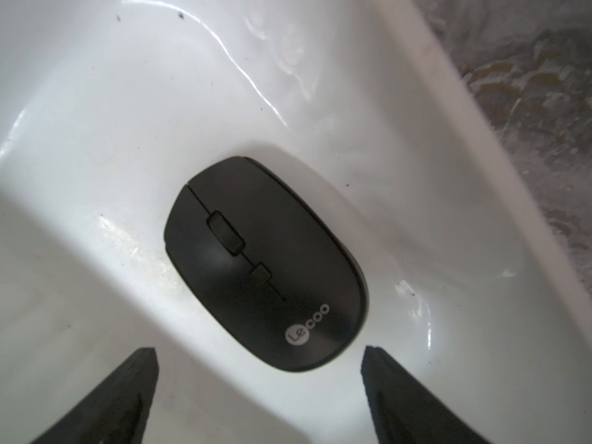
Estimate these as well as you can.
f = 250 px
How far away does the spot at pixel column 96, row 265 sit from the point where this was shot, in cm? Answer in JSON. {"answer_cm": 10.7}
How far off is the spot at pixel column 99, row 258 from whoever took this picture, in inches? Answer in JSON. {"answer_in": 4.2}
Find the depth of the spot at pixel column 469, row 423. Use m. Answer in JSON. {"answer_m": 0.177}
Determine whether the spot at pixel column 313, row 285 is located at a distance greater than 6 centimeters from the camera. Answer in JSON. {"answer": true}
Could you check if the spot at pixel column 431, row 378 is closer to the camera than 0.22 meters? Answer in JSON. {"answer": true}
